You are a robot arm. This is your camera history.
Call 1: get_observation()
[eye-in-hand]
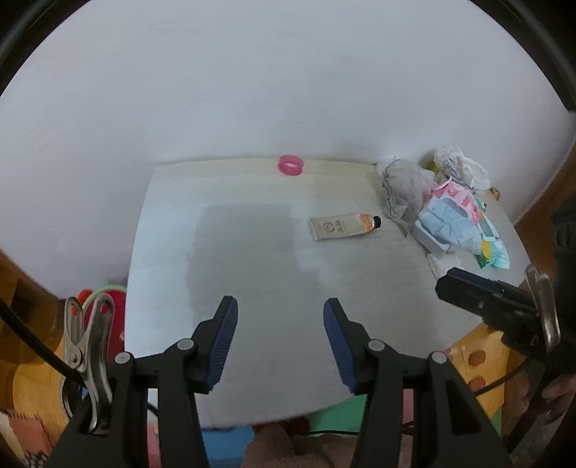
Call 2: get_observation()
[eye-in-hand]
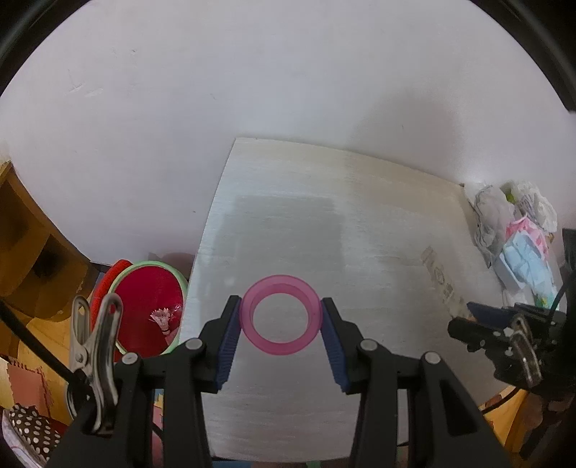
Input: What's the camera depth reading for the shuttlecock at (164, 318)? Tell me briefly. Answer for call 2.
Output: I'd say 22.2 inches.
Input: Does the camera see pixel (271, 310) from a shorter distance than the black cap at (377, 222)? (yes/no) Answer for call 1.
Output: Yes.
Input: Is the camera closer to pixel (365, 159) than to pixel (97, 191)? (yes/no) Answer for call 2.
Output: Yes.
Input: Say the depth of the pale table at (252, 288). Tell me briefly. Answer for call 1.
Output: 9.5 inches or so.
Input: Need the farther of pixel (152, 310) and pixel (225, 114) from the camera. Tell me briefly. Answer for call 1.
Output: The more distant is pixel (225, 114).
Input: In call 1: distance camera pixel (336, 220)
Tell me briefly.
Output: Somewhere near 12.5 inches.
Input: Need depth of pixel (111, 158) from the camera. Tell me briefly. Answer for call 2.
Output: Maybe 12.9 inches.
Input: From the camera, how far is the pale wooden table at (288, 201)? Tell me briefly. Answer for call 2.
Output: Close to 9.7 inches.
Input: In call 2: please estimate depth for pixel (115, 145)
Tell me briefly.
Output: I'd estimate 12.0 inches.
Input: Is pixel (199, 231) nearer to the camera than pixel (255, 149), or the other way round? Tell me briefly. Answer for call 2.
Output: The closer one is pixel (255, 149).
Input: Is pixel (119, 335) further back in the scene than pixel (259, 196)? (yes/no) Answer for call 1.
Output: Yes.
